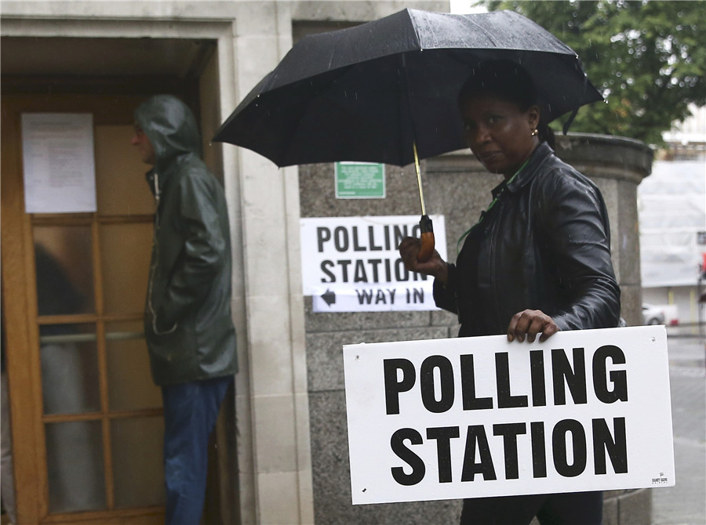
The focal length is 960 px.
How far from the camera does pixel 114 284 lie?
5.77 m

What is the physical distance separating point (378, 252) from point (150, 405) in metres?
1.73

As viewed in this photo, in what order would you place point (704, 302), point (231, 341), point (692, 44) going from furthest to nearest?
point (704, 302) → point (692, 44) → point (231, 341)

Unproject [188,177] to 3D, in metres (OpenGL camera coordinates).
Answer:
(-0.81, 0.42, -4.70)

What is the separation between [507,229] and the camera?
286cm

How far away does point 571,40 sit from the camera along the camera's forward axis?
2152 centimetres

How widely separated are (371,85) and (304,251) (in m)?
1.72

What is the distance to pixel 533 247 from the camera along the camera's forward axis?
9.13 feet

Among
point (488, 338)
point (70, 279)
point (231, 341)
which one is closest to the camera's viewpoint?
point (488, 338)

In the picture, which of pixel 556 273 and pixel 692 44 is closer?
pixel 556 273

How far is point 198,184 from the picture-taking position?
15.4 ft

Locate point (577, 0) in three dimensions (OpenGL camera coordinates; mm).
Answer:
(5213, 6086, -22219)

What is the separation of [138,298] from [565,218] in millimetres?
3637

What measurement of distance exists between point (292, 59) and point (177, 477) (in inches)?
93.3

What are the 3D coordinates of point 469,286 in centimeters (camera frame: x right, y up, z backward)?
(36, -7, -300)

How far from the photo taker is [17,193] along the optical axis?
5.63 m

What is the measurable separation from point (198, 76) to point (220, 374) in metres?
1.96

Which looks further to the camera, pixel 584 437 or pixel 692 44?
pixel 692 44

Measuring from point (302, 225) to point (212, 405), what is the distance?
107cm

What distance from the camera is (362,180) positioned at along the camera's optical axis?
522cm

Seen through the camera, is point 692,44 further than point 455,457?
Yes

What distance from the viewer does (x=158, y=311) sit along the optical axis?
4.67m

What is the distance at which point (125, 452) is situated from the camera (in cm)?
571
